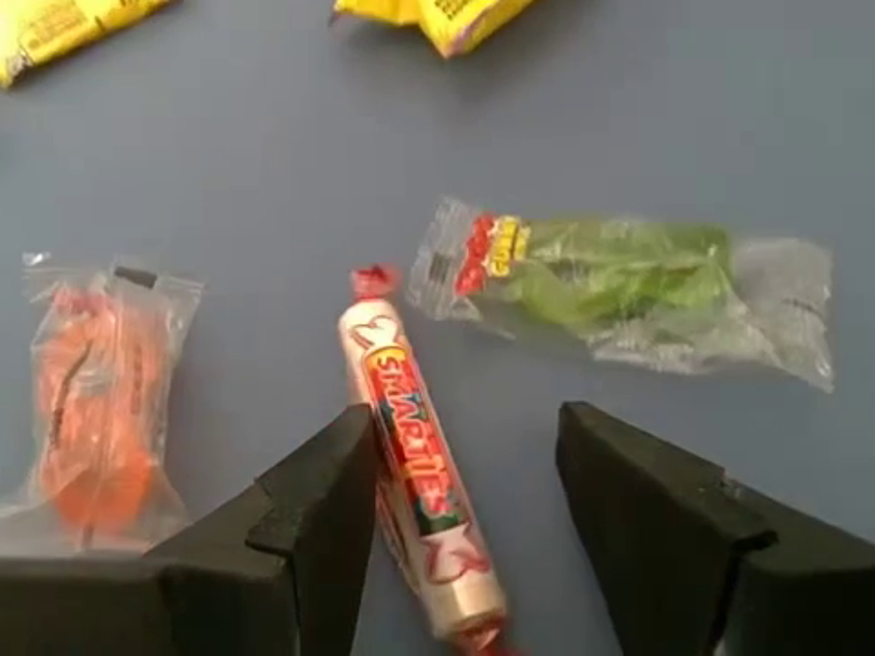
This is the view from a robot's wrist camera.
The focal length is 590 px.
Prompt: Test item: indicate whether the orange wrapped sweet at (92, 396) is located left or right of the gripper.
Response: Left.

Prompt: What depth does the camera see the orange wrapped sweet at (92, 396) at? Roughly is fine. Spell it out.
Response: Eleven centimetres.

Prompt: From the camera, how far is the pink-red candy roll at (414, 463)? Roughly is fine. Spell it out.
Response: Ten centimetres.

